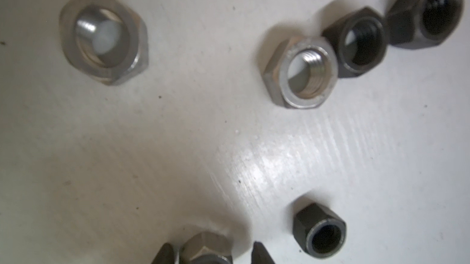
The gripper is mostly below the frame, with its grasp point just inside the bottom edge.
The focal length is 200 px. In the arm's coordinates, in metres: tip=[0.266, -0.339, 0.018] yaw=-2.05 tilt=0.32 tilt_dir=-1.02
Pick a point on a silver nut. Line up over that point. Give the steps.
Silver nut: pixel (205, 263)
Spot straight below the gripper: (214, 252)
Gap right in the picture ≈ -0.004 m
Gap up in the picture ≈ -0.002 m
Picture right, in the arm's axes = (cos(yaw), sin(yaw)) = (cos(-2.05), sin(-2.05)) = (-0.461, -0.887)
Picture up, in the arm's axes = (-sin(yaw), cos(yaw)) = (0.887, -0.461)
Move = gap right * picture right + gap up * picture up = -0.004 * (-0.461, -0.887) + (-0.002) * (0.887, -0.461) = (0.000, 0.004) m
New position = tip + move = (0.266, -0.339) + (0.000, 0.004) = (0.266, -0.335) m
Distance to move = sqrt(0.000^2 + 0.004^2) = 0.004 m
Lined up already (within 0.02 m)? 0.004 < 0.02, so yes
